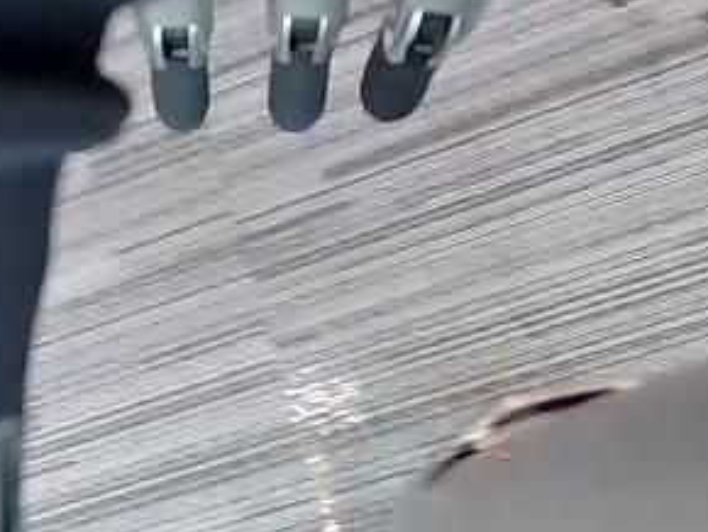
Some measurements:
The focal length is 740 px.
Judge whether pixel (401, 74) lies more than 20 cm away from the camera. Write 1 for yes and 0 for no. 0
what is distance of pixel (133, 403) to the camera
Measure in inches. It's roughly 24.9 in from the lens.
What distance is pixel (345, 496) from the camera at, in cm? It's 61.3 cm away.
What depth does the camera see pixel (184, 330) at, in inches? Roughly 25.5 in from the viewpoint.
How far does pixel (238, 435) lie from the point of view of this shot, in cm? It's 62.6 cm away.
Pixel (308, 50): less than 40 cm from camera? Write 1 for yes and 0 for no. 1
